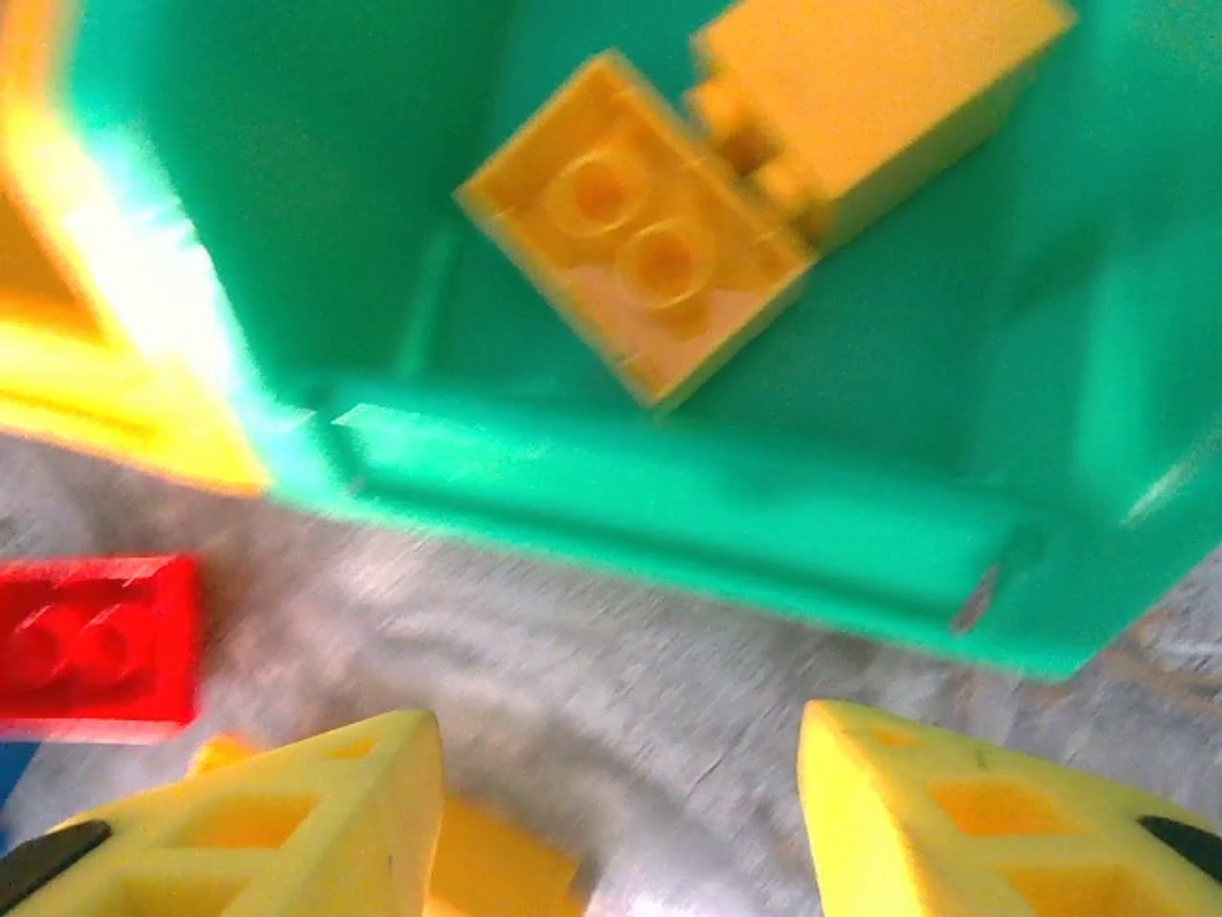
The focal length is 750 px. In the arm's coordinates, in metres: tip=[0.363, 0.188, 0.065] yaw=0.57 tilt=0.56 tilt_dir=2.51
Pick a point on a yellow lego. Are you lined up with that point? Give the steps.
Yellow lego: at (621, 218)
Where the gripper would land: (676, 668)
Gap right in the picture ≈ -0.003 m
Gap up in the picture ≈ 0.075 m
Picture right, in the arm's axes = (cos(yaw), sin(yaw)) = (cos(0.57), sin(0.57)) = (0.842, 0.540)
Picture up, in the arm's axes = (-sin(yaw), cos(yaw)) = (-0.540, 0.842)
Move = gap right * picture right + gap up * picture up = -0.003 * (0.842, 0.540) + 0.075 * (-0.540, 0.842) = (-0.043, 0.062) m
New position = tip + move = (0.363, 0.188) + (-0.043, 0.062) = (0.320, 0.250) m
Length of the move = sqrt((-0.043)^2 + 0.062^2) = 0.075 m
Lined up (within 0.02 m)? 0.075 >= 0.02, so no
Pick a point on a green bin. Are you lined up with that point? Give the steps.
Green bin: at (961, 459)
Where the gripper would land: (676, 668)
Gap right in the picture ≈ 0.050 m
Gap up in the picture ≈ 0.037 m
Picture right, in the arm's axes = (cos(yaw), sin(yaw)) = (cos(0.57), sin(0.57)) = (0.842, 0.540)
Picture up, in the arm's axes = (-sin(yaw), cos(yaw)) = (-0.540, 0.842)
Move = gap right * picture right + gap up * picture up = 0.050 * (0.842, 0.540) + 0.037 * (-0.540, 0.842) = (0.022, 0.058) m
New position = tip + move = (0.363, 0.188) + (0.022, 0.058) = (0.385, 0.246) m
Length of the move = sqrt(0.022^2 + 0.058^2) = 0.062 m
Lined up (within 0.02 m)? 0.062 >= 0.02, so no
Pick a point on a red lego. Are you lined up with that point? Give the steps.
Red lego: at (100, 635)
Where the gripper would land: (676, 668)
Gap right in the picture ≈ -0.107 m
Gap up in the picture ≈ 0.007 m
Picture right, in the arm's axes = (cos(yaw), sin(yaw)) = (cos(0.57), sin(0.57)) = (0.842, 0.540)
Picture up, in the arm's axes = (-sin(yaw), cos(yaw)) = (-0.540, 0.842)
Move = gap right * picture right + gap up * picture up = -0.107 * (0.842, 0.540) + 0.007 * (-0.540, 0.842) = (-0.094, -0.052) m
New position = tip + move = (0.363, 0.188) + (-0.094, -0.052) = (0.269, 0.136) m
Length of the move = sqrt((-0.094)^2 + (-0.052)^2) = 0.107 m
Lined up (within 0.02 m)? 0.107 >= 0.02, so no
